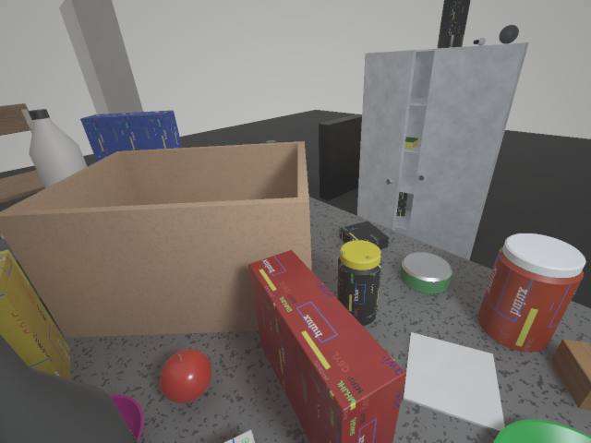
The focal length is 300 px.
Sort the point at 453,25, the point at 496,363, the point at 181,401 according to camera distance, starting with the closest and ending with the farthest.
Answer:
the point at 181,401 < the point at 496,363 < the point at 453,25

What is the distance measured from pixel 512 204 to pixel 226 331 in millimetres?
2362

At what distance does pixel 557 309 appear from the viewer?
0.368 m

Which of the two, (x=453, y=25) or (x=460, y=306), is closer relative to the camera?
(x=460, y=306)

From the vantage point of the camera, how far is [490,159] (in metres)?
1.167

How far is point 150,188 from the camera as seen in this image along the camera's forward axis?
0.665 metres

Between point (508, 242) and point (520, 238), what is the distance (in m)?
0.022

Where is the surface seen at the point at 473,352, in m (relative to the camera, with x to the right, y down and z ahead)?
(0.246, 0.181, 0.413)

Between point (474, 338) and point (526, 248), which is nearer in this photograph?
point (526, 248)

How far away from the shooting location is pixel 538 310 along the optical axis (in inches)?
14.65

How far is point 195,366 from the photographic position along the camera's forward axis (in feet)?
1.189

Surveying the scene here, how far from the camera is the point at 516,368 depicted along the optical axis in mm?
393

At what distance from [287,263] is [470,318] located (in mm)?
318

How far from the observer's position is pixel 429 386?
0.375m

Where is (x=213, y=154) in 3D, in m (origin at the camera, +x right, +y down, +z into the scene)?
(-0.171, -0.140, 0.627)

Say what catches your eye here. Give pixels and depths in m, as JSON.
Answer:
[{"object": "box", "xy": [364, 234], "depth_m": 0.653}, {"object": "tile", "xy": [453, 381], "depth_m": 0.378}, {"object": "can", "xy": [426, 272], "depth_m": 0.518}, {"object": "jar", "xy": [359, 279], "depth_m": 0.417}]

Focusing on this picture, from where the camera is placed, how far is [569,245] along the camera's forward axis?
38.1cm

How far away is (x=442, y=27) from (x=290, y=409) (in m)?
1.336
